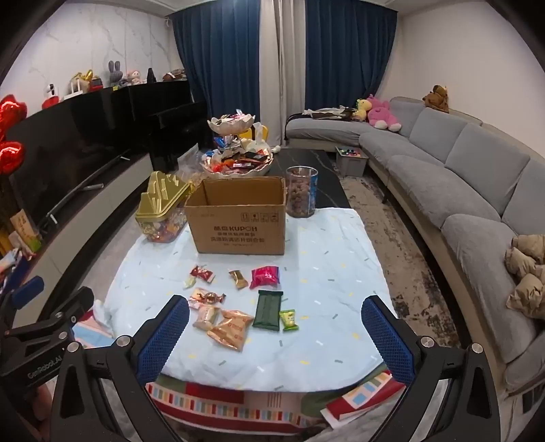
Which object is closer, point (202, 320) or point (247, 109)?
point (202, 320)

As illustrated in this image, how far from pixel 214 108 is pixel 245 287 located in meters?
2.761

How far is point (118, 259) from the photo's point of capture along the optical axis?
1096mm

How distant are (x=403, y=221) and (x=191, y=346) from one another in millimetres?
1467

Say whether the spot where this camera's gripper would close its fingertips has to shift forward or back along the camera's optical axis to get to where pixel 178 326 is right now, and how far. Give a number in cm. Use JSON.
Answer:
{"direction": "back", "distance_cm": 3.9}

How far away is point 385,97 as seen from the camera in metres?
2.220

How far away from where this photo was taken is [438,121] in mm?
1296

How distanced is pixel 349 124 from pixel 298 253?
6.415ft

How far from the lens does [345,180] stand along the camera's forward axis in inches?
70.22

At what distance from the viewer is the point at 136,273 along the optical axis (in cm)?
48.5

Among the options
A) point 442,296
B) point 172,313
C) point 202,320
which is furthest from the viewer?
point 442,296

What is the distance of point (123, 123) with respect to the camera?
55.08 inches

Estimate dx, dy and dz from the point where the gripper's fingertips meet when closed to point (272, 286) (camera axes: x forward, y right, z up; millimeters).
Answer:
(334, -9, -81)

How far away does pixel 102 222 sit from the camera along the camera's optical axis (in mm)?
1114

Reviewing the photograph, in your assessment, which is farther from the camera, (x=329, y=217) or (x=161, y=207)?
(x=329, y=217)

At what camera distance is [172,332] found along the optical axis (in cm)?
8.4

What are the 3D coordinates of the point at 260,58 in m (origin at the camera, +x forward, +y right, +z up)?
(1.957, -0.194, 2.218)

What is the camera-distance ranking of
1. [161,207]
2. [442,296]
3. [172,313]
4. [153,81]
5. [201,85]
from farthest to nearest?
[201,85], [153,81], [442,296], [161,207], [172,313]

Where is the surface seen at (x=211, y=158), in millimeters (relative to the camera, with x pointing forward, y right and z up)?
(791, -263, 309)

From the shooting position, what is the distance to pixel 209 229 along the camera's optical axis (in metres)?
0.489

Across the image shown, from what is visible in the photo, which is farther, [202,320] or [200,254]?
[200,254]

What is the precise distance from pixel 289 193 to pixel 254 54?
2.520 m

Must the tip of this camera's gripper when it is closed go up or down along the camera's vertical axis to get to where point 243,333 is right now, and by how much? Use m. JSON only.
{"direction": "down", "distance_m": 0.148}

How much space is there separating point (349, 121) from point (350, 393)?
248.4cm

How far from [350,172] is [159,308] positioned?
1.882m

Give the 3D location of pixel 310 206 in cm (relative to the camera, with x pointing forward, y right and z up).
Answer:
(64.8, 11.0, 8.7)

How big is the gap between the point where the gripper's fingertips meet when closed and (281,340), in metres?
0.283
